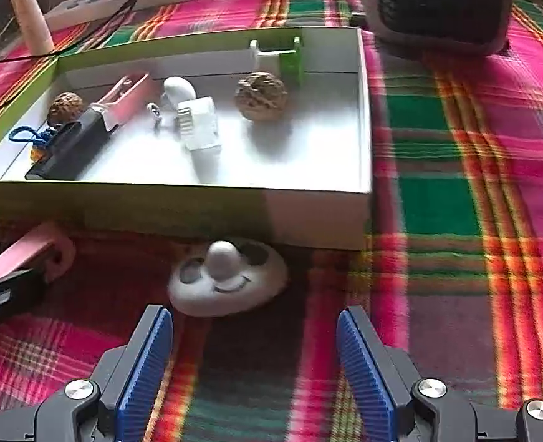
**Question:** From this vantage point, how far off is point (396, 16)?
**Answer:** 24.2 centimeters

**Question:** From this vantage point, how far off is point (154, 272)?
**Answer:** 16.2 centimeters

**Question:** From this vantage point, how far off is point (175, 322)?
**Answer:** 14.6 centimeters

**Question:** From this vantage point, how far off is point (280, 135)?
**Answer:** 20.9 centimeters

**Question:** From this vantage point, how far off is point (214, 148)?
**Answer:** 20.8 centimeters

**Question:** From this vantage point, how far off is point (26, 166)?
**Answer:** 22.5 centimeters

